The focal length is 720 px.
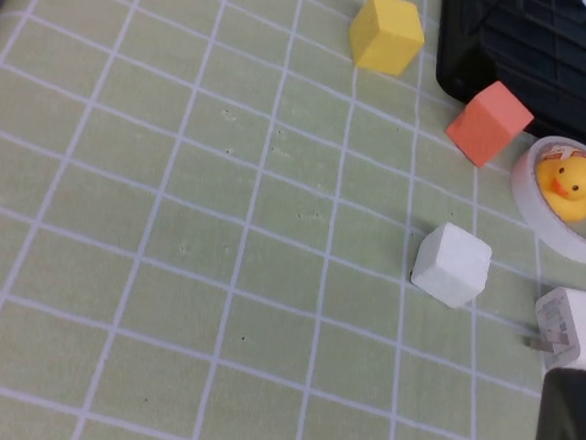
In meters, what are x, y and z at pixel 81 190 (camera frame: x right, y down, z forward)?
(-0.109, -0.015, 0.375)

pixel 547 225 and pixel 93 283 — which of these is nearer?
pixel 93 283

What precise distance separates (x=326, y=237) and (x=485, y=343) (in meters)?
0.116

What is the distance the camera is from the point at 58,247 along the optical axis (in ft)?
1.159

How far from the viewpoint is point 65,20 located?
43.4 cm

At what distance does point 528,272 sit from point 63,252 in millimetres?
295

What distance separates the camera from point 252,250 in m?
0.396

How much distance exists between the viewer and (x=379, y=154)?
0.479m

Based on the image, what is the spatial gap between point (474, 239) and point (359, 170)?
0.284 feet

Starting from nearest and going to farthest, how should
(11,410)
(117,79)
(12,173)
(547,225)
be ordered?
(11,410) → (12,173) → (117,79) → (547,225)

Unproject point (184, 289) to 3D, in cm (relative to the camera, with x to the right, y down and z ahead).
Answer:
(-5.5, 3.6, 36.7)

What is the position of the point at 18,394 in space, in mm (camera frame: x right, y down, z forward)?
(-117, 74, 311)

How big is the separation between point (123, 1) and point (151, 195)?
146 mm

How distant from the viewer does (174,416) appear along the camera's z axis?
33.1 centimetres

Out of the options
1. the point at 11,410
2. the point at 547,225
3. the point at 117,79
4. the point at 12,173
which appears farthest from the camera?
the point at 547,225

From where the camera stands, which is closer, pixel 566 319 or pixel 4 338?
pixel 4 338

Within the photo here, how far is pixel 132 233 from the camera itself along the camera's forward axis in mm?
373

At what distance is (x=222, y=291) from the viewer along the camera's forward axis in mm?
374

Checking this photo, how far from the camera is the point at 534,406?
1.377 feet

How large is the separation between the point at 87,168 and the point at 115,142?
0.99 inches

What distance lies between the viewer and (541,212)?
19.36 inches

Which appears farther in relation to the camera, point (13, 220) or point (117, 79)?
point (117, 79)

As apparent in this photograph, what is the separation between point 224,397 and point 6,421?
0.095 m
